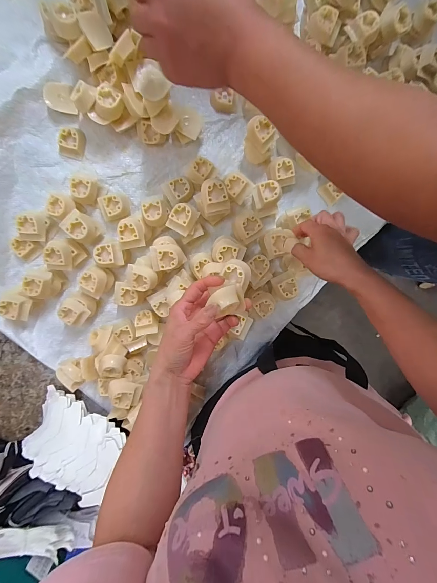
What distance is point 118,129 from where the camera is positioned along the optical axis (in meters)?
0.410

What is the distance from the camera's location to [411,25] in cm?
38.9

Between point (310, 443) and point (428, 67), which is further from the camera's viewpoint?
point (428, 67)

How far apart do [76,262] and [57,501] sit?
400 millimetres

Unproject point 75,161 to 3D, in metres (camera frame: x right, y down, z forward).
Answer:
(-0.232, -0.211, 0.434)

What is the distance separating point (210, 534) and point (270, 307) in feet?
1.015

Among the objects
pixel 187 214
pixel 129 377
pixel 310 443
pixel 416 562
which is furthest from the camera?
pixel 129 377

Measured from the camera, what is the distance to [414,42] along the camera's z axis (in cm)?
44.1

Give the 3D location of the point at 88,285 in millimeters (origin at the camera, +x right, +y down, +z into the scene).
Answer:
(-205, -9, 421)

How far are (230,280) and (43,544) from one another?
52.2 centimetres

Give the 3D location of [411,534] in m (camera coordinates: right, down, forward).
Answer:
(0.105, 0.132, 0.145)

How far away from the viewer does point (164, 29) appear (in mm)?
254

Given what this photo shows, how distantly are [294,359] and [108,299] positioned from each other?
327 millimetres

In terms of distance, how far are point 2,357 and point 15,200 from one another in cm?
26.9

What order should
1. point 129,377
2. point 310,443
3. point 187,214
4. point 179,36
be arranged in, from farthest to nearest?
1. point 129,377
2. point 187,214
3. point 179,36
4. point 310,443

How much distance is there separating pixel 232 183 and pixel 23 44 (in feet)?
1.252

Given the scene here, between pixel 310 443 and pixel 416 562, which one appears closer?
pixel 416 562

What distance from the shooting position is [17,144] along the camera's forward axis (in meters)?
0.421

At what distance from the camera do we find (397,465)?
0.564ft

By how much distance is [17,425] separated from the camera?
1.575 feet

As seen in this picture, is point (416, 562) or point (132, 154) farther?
point (132, 154)

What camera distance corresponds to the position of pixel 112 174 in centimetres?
43.9

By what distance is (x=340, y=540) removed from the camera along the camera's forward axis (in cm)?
15.6
